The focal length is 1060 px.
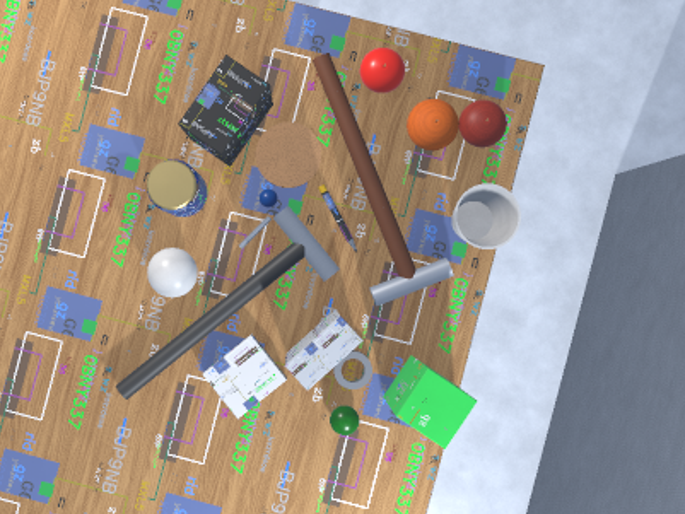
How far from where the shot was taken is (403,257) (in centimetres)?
141.9

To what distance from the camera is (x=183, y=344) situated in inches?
55.32

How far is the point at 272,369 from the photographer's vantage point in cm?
140.7

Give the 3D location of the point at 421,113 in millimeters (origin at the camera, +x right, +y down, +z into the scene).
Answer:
(101, -187, 1390)

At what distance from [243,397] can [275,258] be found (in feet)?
0.62

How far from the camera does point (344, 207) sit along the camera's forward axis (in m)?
1.44

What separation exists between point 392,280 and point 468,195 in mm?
154

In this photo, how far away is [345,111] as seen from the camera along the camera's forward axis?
1.42 meters

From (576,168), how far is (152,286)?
1.18 metres

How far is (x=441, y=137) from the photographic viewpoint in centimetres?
139.1

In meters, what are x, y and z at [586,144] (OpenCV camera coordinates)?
(0.512, -0.238, 2.275)

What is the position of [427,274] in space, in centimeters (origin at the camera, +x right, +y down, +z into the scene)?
(11.3, 2.3, 141.9)

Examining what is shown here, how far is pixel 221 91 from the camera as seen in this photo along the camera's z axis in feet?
4.18

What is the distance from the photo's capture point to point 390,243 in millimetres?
1421

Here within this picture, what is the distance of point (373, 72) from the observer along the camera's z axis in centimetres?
139.3
